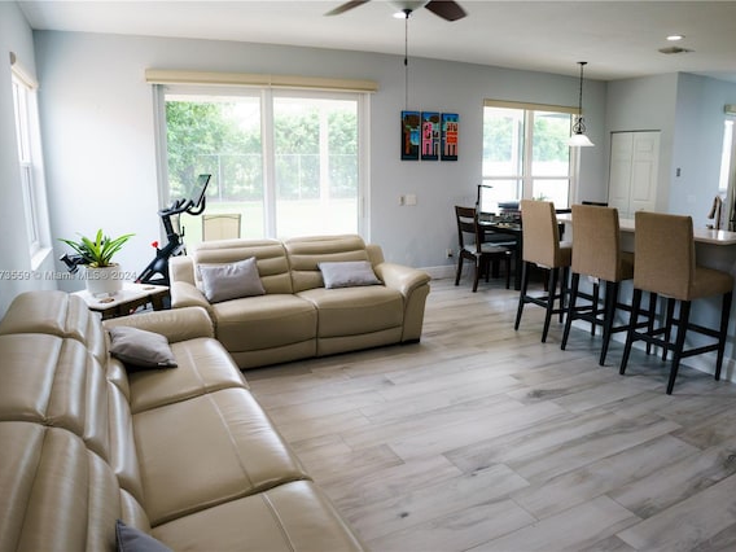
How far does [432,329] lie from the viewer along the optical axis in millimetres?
4907

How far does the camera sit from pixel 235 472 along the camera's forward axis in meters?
1.84

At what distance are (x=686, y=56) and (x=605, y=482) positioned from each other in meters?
5.39

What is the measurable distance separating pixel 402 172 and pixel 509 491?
15.1 feet

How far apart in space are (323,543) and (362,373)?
240cm

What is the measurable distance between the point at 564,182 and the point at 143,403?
6930 mm

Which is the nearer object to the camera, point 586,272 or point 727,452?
point 727,452

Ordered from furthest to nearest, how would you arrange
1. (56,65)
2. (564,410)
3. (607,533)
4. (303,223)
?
(303,223), (56,65), (564,410), (607,533)

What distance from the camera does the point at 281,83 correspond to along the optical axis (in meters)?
5.65

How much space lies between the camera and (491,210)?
726 cm

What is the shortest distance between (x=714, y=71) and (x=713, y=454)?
6.02 m

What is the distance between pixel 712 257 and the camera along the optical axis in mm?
3765

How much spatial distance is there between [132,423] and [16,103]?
3411mm

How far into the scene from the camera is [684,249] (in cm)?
334

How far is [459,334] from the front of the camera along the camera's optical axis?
15.6 ft

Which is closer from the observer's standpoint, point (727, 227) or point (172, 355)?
point (172, 355)

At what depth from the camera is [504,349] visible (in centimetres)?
437

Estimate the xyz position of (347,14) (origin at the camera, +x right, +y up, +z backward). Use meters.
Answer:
(-0.16, 2.09, -4.49)

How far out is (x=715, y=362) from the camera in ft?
12.4

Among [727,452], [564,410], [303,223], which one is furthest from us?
[303,223]

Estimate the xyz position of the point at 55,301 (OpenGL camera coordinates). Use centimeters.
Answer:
(-148, -12, -271)

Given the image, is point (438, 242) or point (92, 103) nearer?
point (92, 103)

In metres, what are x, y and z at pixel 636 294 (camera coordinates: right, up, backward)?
(1.86, -0.13, -3.83)
